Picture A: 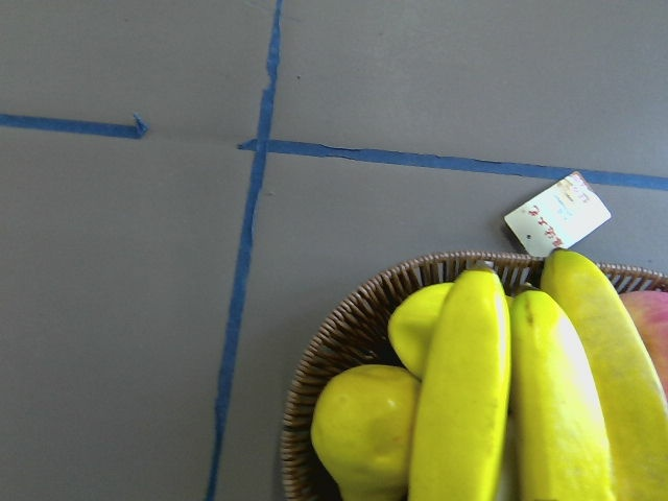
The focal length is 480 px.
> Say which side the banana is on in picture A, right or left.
right
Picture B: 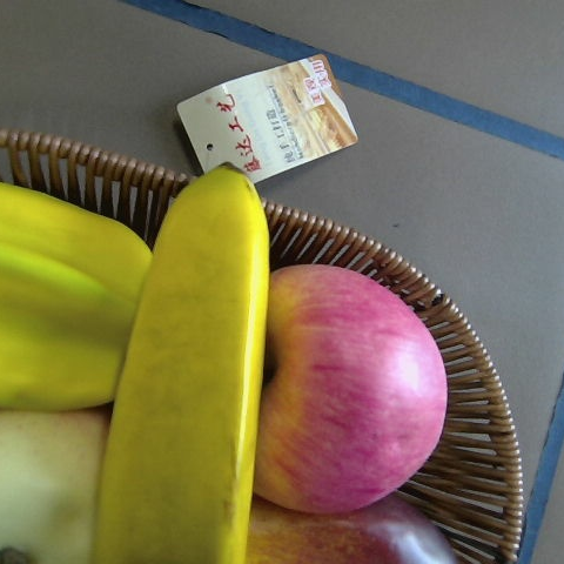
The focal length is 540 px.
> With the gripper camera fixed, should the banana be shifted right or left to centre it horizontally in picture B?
right
